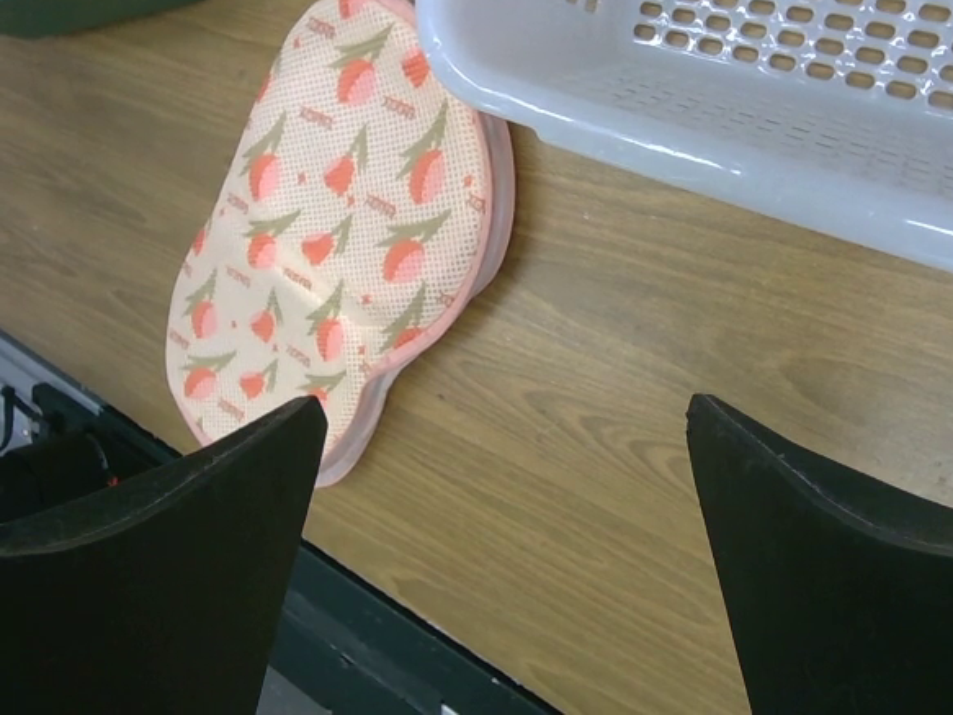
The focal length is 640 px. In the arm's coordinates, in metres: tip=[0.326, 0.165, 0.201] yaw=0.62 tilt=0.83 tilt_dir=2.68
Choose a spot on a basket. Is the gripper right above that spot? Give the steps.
Basket: at (736, 143)
Where the gripper would land: (688, 310)
Offset right in the image ≈ 0.036 m
Offset up in the image ≈ 0.066 m
Image right, in the arm's axes = (cos(yaw), sin(yaw)) = (cos(0.62), sin(0.62)) = (0.814, 0.581)
Image up, in the arm's axes = (-sin(yaw), cos(yaw)) = (-0.581, 0.814)
Move = offset right × image right + offset up × image up = 0.036 × (0.814, 0.581) + 0.066 × (-0.581, 0.814) = (-0.009, 0.075) m
New position = tip + move = (0.326, 0.165) + (-0.009, 0.075) = (0.317, 0.240) m
Length of the move = √((-0.009)² + 0.075²) = 0.076 m
Lined up (within 0.02 m)? 0.076 ≥ 0.02, so no
